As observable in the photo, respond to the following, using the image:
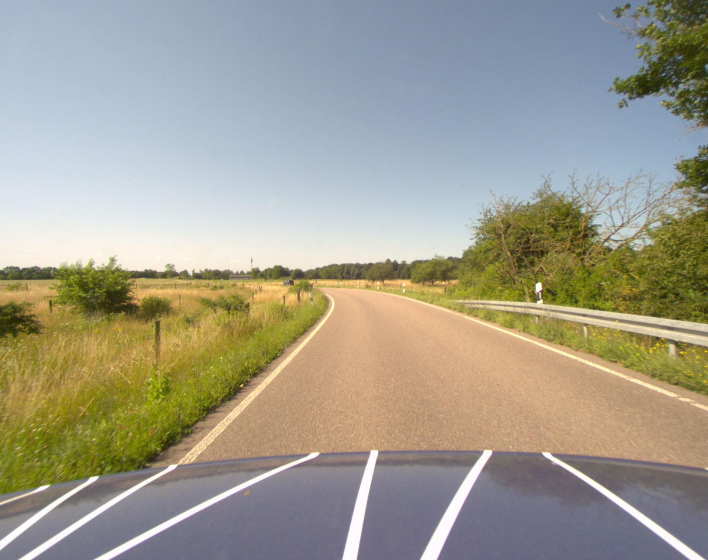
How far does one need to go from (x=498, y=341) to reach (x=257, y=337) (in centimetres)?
667

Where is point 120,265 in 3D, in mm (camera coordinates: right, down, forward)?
(-13365, -836, 20366)

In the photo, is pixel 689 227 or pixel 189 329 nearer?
pixel 689 227

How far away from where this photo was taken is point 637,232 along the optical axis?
419 inches

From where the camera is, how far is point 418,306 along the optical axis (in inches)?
732

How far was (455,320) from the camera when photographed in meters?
12.5

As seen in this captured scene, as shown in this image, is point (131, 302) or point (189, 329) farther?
point (131, 302)

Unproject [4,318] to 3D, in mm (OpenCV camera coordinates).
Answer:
(-7580, 842, 7850)

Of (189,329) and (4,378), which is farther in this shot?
(189,329)

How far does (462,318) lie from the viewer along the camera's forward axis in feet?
42.4

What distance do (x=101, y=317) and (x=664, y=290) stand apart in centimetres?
2338

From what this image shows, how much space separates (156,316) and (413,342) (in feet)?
57.5

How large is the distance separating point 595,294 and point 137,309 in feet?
74.4

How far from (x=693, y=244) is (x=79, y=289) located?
81.3ft

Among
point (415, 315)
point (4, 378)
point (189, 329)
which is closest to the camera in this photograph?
point (4, 378)

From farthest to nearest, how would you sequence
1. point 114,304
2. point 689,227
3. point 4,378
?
point 114,304 → point 4,378 → point 689,227

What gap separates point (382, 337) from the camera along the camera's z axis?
30.6ft

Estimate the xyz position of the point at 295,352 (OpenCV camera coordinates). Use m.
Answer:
(-1.35, 1.74, 8.11)

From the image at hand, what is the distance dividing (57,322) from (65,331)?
0.56 metres

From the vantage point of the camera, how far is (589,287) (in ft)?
37.8

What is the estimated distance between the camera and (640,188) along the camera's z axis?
1128 centimetres

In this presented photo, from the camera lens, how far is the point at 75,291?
60.0 feet

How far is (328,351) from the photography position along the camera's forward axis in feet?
26.4
